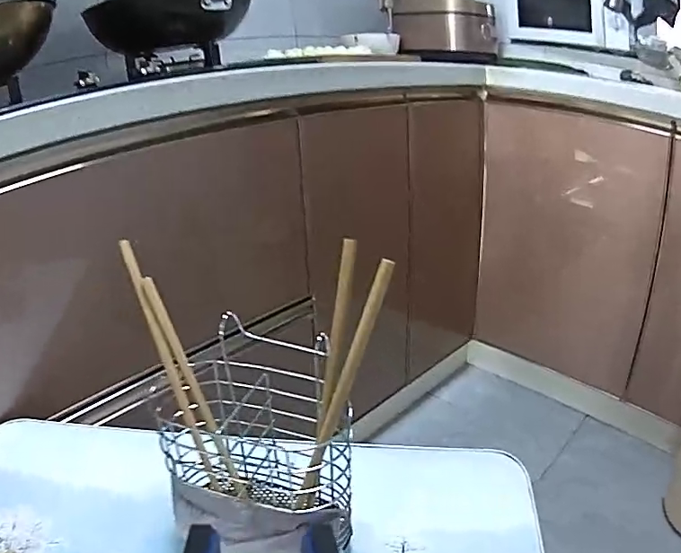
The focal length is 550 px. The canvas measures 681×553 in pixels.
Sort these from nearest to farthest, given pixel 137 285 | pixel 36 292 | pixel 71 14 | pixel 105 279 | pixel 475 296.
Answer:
pixel 137 285 < pixel 36 292 < pixel 105 279 < pixel 71 14 < pixel 475 296

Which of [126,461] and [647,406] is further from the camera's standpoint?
[647,406]

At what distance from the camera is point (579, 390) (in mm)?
1267

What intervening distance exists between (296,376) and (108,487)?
19.84 inches

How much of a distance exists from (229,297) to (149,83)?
0.33m

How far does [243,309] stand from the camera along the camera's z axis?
818 mm

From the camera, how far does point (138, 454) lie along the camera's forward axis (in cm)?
50.5

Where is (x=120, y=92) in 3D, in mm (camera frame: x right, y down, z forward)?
(-244, -226, 584)

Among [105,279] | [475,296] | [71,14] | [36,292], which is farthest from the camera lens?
[475,296]

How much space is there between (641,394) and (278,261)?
0.90 m

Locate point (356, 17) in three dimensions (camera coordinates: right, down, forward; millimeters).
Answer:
(75, -839, 1638)

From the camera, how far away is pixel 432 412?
1.30 meters

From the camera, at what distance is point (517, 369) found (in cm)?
138.3

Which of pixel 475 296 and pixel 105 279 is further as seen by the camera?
pixel 475 296

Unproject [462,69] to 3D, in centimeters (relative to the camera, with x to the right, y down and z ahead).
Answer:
(26.6, -44.9, 110.7)

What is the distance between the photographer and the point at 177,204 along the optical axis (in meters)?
0.69

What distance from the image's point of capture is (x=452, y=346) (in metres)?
1.38

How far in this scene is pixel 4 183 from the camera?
1.673ft

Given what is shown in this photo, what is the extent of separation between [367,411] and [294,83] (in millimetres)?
698

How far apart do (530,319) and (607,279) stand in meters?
0.24

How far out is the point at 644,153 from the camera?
99.5 cm

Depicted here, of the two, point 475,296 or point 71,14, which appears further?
point 475,296

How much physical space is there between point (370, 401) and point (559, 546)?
50.0 centimetres
